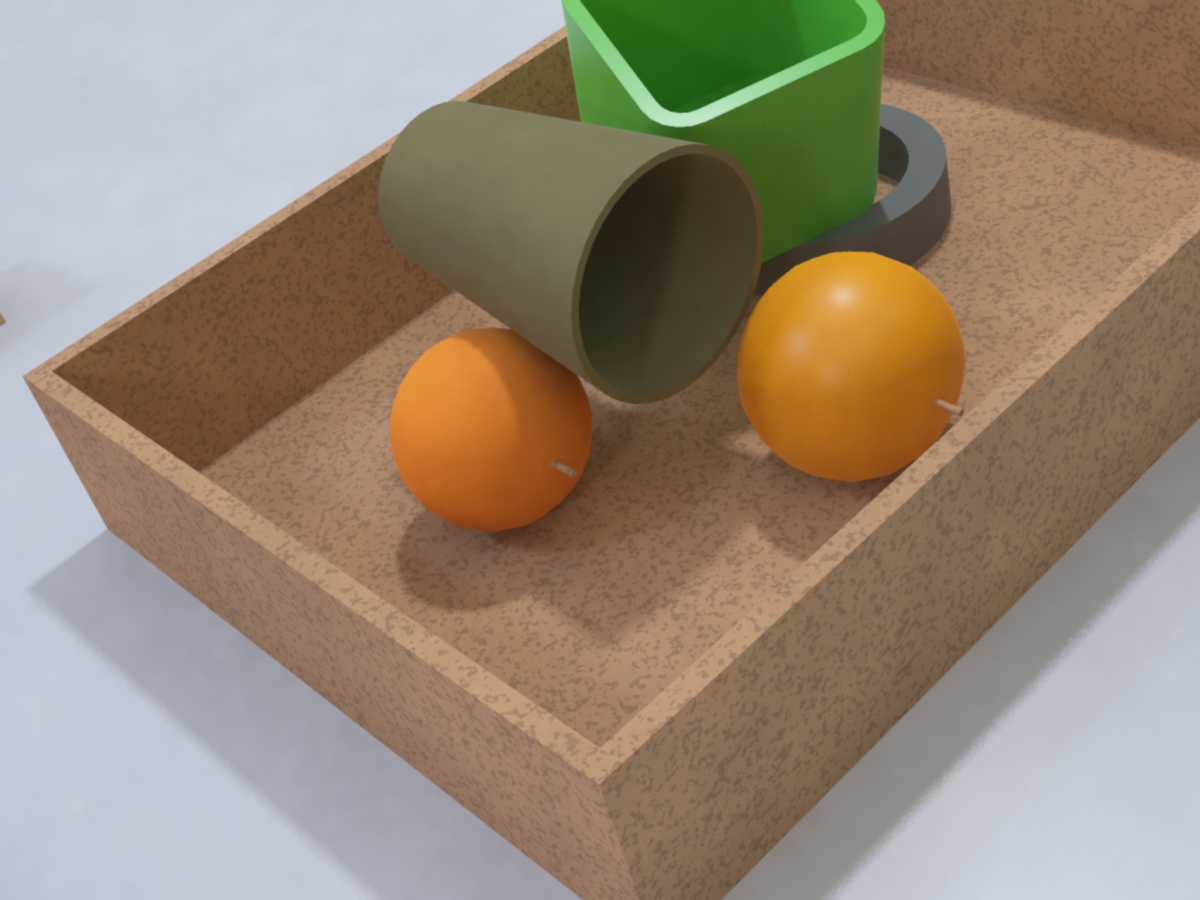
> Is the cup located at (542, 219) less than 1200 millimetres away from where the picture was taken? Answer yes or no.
yes
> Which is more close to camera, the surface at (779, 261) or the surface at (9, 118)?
the surface at (779, 261)
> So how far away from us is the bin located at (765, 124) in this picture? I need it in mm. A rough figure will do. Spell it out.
five hundred seventy-six millimetres
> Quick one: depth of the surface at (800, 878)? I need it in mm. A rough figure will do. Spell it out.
four hundred sixty-two millimetres
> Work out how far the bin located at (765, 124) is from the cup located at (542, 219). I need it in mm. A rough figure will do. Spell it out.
one hundred two millimetres
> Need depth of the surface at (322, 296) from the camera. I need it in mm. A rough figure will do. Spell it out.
six hundred sixty-seven millimetres
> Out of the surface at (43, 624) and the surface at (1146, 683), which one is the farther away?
the surface at (43, 624)
